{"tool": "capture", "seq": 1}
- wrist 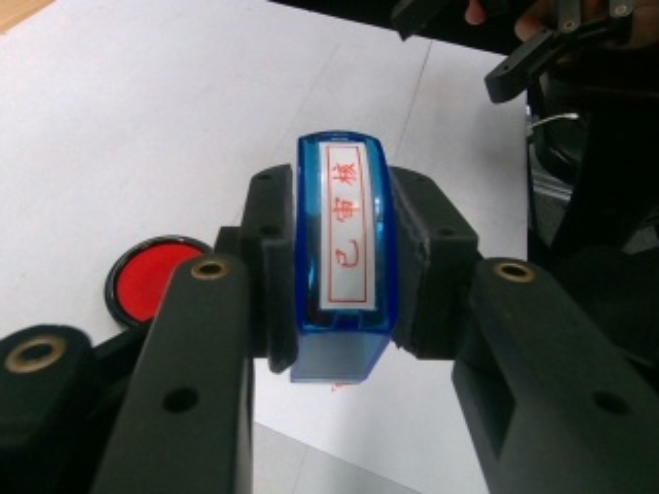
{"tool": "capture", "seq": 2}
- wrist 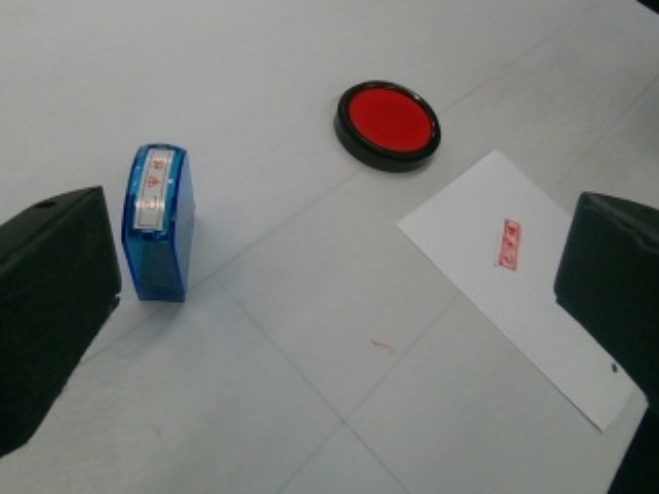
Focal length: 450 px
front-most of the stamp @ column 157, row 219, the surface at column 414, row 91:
The stamp @ column 157, row 219
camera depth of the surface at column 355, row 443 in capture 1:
22 cm
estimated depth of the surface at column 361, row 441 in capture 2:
19 cm
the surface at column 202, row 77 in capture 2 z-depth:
28 cm
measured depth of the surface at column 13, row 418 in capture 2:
6 cm
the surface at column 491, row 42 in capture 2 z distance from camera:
38 cm
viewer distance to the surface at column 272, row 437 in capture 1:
22 cm
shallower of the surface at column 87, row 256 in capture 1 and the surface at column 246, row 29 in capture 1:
The surface at column 87, row 256 in capture 1
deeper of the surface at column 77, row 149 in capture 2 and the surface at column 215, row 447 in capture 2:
The surface at column 77, row 149 in capture 2
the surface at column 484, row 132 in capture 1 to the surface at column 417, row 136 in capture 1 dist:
7 cm
